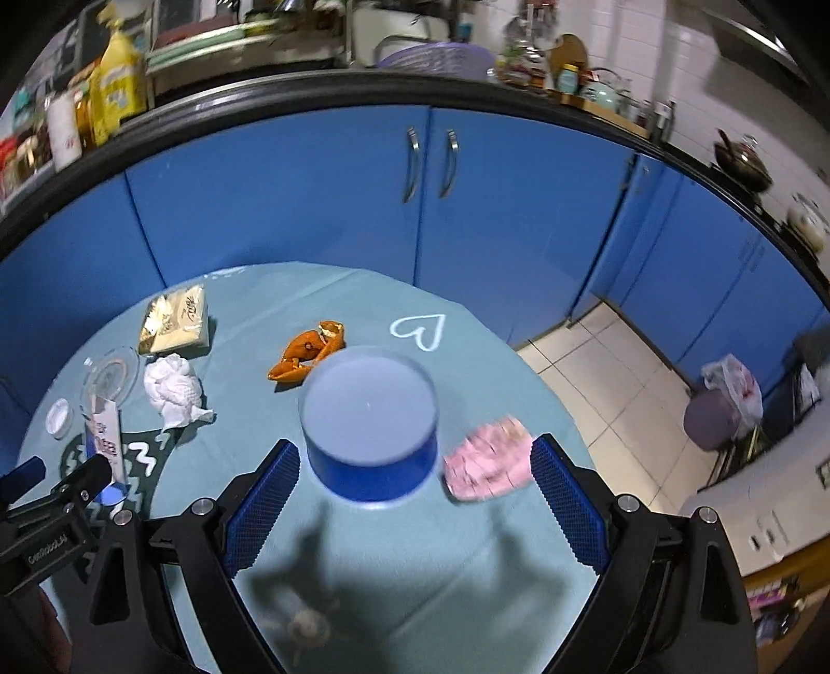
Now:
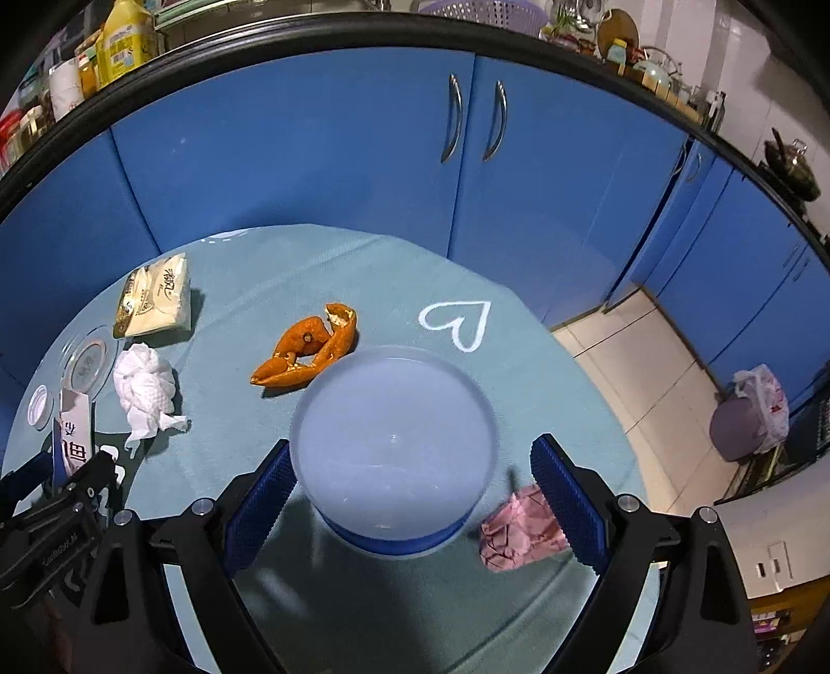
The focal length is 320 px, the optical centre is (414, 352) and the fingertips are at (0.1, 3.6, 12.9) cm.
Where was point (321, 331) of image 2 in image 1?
[318, 340]
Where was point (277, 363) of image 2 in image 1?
[286, 365]
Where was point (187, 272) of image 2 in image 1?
[204, 299]
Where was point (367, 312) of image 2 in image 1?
[350, 327]
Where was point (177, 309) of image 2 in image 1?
[199, 328]
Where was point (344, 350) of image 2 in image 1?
[334, 352]
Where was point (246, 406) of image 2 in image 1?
[263, 398]
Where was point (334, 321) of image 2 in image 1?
[326, 334]
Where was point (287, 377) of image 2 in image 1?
[294, 374]
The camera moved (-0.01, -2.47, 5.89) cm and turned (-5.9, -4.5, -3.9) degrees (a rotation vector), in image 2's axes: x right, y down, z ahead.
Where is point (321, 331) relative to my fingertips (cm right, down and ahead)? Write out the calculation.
Match in image 1: (318, 340)
Lens distortion: small
Corrected for the turn = (318, 340) rotated by (5.9, 4.5, 3.9) degrees = (346, 302)
Parallax in y = 302 - 331 = -29 px
Pixels from centre = 302 - 352 = -50 px
Depth = (focal length * move down - pixels from centre * move ahead) / parallax = (320 * (-2.47) - (-50) * 5.89) / (-29) = (-790.4 - (-294.5)) / (-29) = -495.9 / (-29) = 17.1 cm
Right of the camera: about -5.1 cm
Down from the camera: about -1.2 cm
From the fingertips = (right, down, depth) - fingertips = (-5.1, -1.2, 17.1) - (0.1, 3.6, 12.9) = (-5.2, -4.8, 4.2) cm
Between the fingers? no
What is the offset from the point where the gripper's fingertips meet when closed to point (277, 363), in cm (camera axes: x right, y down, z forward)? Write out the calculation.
Match in image 1: (286, 365)
Lens distortion: small
Corrected for the turn = (286, 365) rotated by (5.9, 4.5, 3.9) degrees = (315, 324)
Parallax in y = 324 - 363 = -39 px
Pixels from centre = 324 - 352 = -28 px
Depth = (focal length * move down - pixels from centre * move ahead) / parallax = (320 * (-2.47) - (-28) * 5.89) / (-39) = (-790.4 - (-164.92)) / (-39) = -625.48 / (-39) = 16.0 cm
Right of the camera: about -7.3 cm
Down from the camera: about 0.6 cm
From the fingertips = (right, down, depth) - fingertips = (-7.3, 0.6, 16.0) - (0.1, 3.6, 12.9) = (-7.4, -3.0, 3.1) cm
Between the fingers? no
